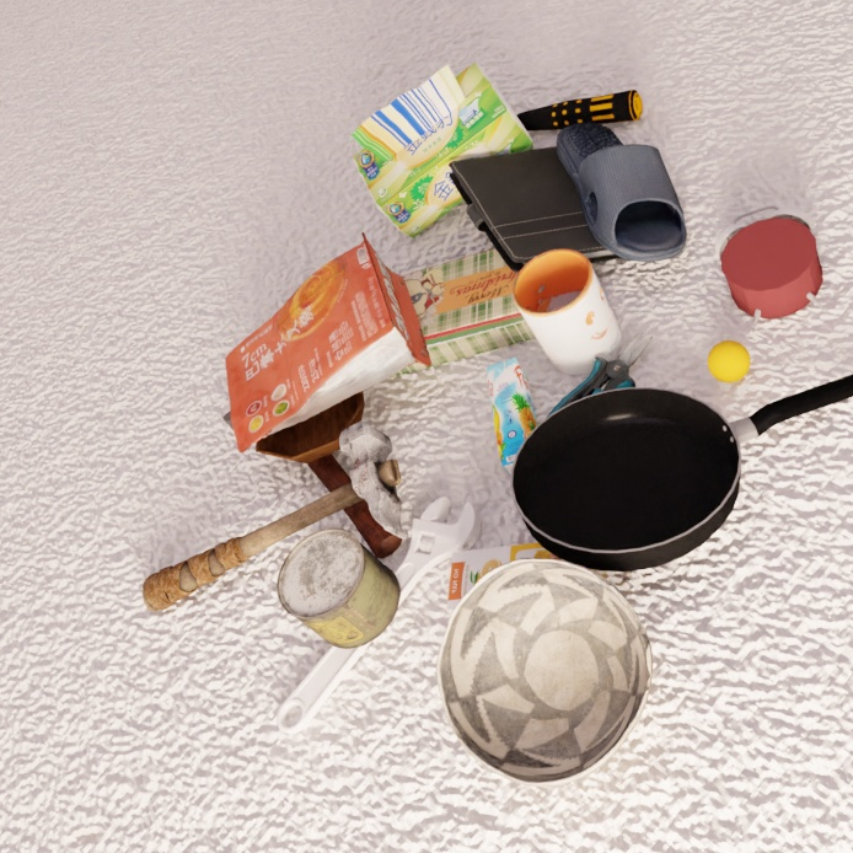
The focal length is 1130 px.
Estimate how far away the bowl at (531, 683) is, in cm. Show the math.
Edges: (544, 559), (544, 782)
Real size ≈ 18.3 cm
Size in pixels = 782 - 559 = 223 px
Distance from the camera = focal length · real size / size in pixels = 1130 · 18.3 / 223 = 92.7 cm
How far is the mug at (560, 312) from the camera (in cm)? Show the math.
Edges: (535, 256), (590, 369)
Real size ≈ 12.6 cm
Size in pixels = √((590 - 535)² + (369 - 256)²) = 126 px
Distance from the camera = focal length · real size / size in pixels = 1130 · 12.6 / 126 = 113.0 cm
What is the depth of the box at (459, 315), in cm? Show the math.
Edges: (413, 304), (516, 273)
Real size ≈ 11.7 cm
Size in pixels = √((516 - 413)² + (304 - 273)²) = 108 px
Distance from the camera = focal length · real size / size in pixels = 1130 · 11.7 / 108 = 122.4 cm
